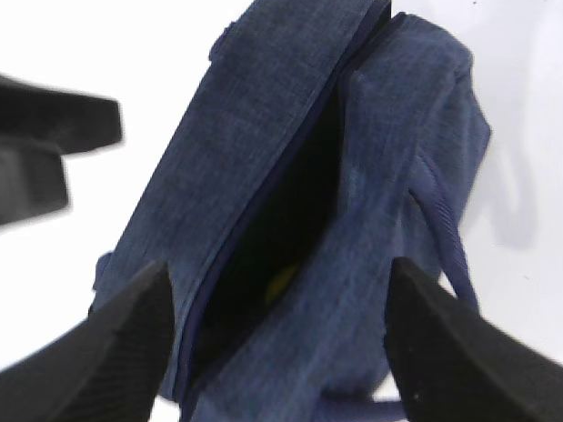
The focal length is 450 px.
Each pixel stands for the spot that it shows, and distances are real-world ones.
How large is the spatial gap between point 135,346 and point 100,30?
0.496 meters

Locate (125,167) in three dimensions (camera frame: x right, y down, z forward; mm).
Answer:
(-161, -45, 460)

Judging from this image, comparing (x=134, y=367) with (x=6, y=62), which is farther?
(x=6, y=62)

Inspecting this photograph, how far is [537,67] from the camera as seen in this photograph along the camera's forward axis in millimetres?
322

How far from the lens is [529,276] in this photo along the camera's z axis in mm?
315

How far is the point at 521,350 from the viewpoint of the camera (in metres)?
0.078

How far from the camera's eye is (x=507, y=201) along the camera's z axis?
1.059 feet

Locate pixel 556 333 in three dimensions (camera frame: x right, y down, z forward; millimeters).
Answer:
(186, 83, 307)

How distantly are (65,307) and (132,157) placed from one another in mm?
173

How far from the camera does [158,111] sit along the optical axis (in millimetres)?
452

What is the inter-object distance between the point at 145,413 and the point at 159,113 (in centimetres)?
39.1

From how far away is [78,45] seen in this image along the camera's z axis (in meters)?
0.507

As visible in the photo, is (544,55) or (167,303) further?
(544,55)

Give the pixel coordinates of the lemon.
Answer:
[279,281]

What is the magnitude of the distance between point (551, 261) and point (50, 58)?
1.797 ft

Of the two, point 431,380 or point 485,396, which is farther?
point 431,380

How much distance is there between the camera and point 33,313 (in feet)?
1.614

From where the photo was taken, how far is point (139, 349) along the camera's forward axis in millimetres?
95
